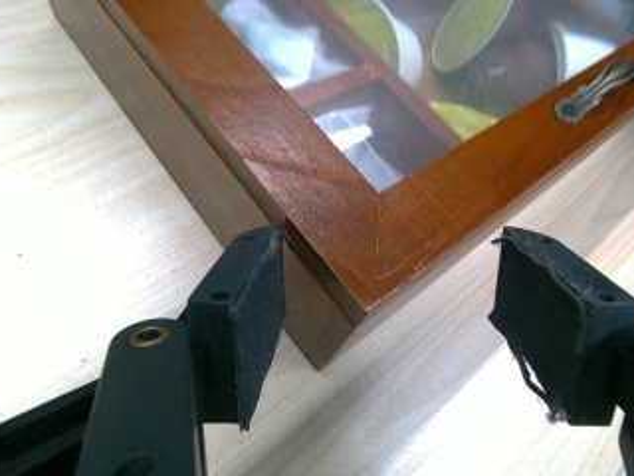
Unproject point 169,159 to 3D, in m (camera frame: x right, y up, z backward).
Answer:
(-0.053, 0.028, -0.160)

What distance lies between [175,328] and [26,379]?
0.295 feet

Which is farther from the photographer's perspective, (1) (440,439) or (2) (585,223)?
(2) (585,223)

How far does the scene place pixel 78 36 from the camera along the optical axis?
182 mm

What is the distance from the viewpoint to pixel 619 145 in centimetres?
23.0

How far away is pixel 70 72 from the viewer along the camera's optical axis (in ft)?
0.61

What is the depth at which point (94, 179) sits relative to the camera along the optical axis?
0.17 metres

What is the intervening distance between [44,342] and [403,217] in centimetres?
11.5

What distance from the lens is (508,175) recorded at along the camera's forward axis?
10.4 cm

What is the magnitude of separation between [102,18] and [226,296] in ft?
0.40

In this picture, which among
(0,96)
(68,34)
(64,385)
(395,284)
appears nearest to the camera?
(395,284)

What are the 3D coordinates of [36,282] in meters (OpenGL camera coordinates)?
(-0.088, -0.014, -0.144)

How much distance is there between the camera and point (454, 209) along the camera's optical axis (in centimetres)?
9.5

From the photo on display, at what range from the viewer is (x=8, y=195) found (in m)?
0.16

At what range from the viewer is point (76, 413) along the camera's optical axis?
67 millimetres

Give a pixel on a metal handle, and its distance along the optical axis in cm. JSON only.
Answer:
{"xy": [599, 88], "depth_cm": 13.5}

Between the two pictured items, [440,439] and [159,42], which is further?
[440,439]
